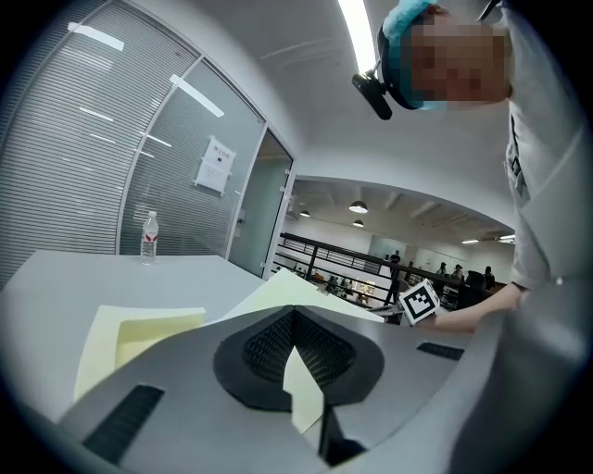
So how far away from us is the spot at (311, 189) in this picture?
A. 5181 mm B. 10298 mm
A
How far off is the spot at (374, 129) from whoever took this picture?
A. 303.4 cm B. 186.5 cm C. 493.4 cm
B
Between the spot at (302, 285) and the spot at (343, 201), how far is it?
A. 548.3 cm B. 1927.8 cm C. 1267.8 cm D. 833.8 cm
A
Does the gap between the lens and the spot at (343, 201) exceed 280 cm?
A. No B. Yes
B
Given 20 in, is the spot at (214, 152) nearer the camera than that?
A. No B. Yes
A
